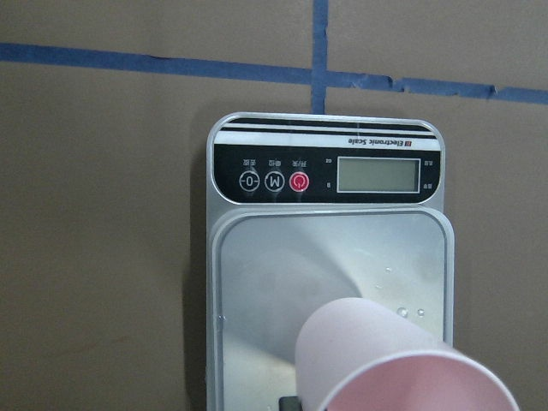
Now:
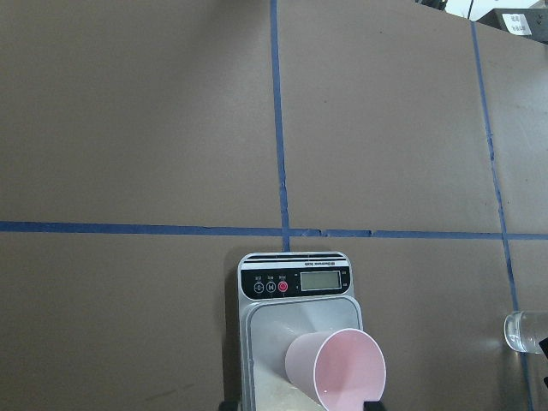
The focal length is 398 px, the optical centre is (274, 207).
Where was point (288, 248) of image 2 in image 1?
[321, 109]
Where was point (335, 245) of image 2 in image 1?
[417, 108]
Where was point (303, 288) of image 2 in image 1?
[341, 188]
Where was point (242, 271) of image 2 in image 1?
[217, 147]
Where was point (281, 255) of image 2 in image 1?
[299, 120]
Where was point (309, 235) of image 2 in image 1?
[367, 88]
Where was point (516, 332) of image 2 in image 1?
out of view
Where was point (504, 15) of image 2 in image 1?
out of view
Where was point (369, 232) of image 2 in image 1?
[490, 89]
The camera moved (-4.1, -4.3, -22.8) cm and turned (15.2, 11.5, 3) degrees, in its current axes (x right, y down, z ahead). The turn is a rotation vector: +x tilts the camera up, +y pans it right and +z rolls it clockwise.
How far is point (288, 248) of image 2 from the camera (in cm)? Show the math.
Match in image 1: (321, 109)
Lens distortion: small
With the camera's turn undone = (321, 109) rotated by (-15.2, -11.5, -3) degrees = (238, 217)
Disparity in x = 238 - 288 = -50 px
Pixels from centre = 238 - 274 = -36 px
Depth = (focal length * move right - pixels from centre * move ahead) / disparity = (398 * (-4.1) - (-36) * (-22.8)) / (-50) = (-1631.8 - 820.8) / (-50) = -2452.6 / (-50) = 49.1 cm
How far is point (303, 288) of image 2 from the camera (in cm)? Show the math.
Match in image 1: (341, 188)
Lens distortion: small
With the camera's turn undone = (341, 188) rotated by (-15.2, -11.5, -3) degrees = (262, 293)
Disparity in x = 262 - 303 = -41 px
Pixels from centre = 262 - 274 = -12 px
Depth = (focal length * move right - pixels from centre * move ahead) / disparity = (398 * (-4.1) - (-12) * (-22.8)) / (-41) = (-1631.8 - 273.6) / (-41) = -1905.4 / (-41) = 46.5 cm
